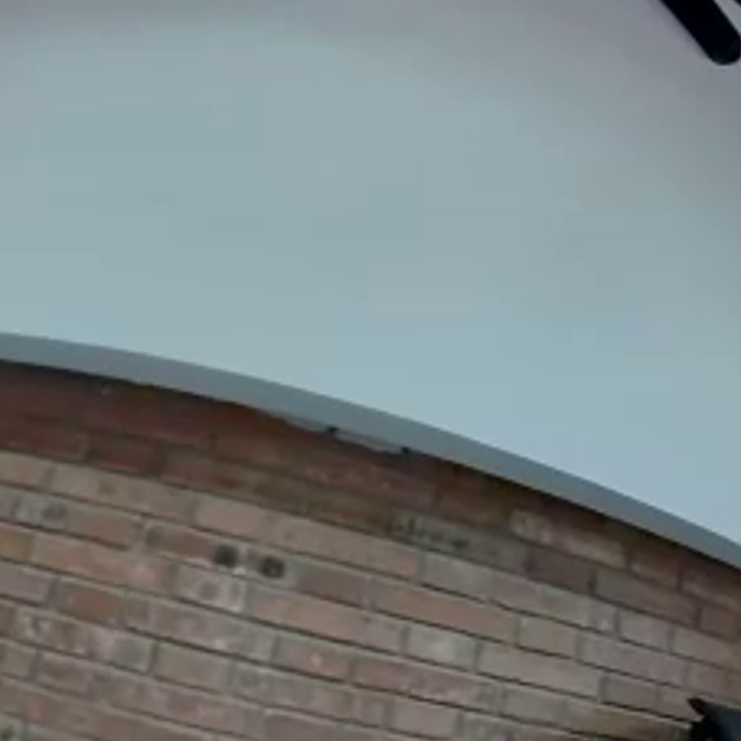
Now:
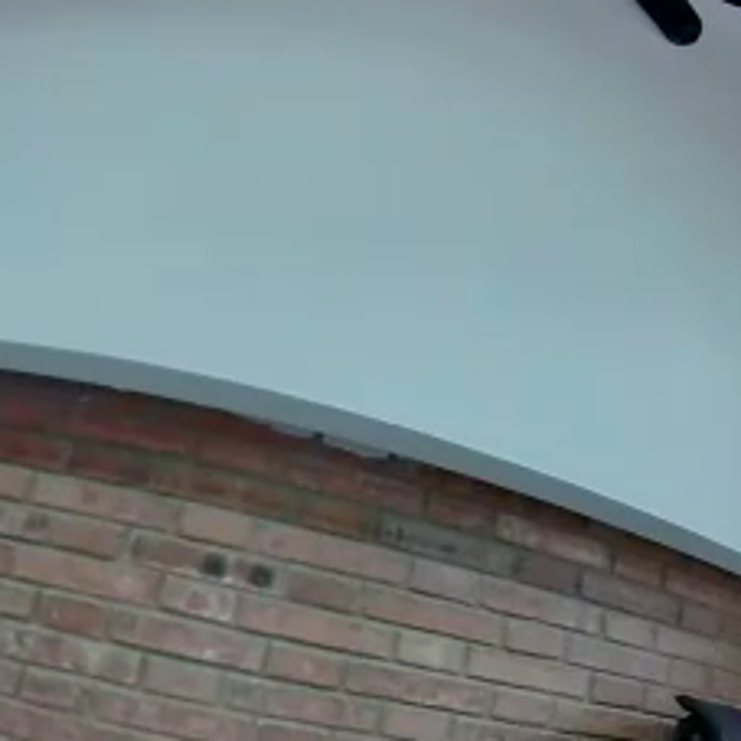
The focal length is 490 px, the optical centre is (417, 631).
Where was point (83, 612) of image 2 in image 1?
[97, 599]
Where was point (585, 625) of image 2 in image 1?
[599, 624]
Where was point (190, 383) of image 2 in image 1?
[205, 376]
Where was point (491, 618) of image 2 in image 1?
[503, 615]
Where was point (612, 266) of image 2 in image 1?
[630, 260]
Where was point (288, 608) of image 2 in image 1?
[299, 600]
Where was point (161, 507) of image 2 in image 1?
[176, 499]
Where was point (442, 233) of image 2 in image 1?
[457, 227]
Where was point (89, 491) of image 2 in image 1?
[106, 482]
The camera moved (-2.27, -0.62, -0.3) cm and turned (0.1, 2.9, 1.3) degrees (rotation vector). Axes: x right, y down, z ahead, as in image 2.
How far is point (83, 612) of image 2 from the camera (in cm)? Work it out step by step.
Same point in image 1: (97, 599)
Lens distortion: too large to triangulate
Estimated depth ≈ 63.6 cm
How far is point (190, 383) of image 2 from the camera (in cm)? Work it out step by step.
Same point in image 1: (205, 376)
Lens distortion: too large to triangulate
Estimated depth ≈ 58.0 cm
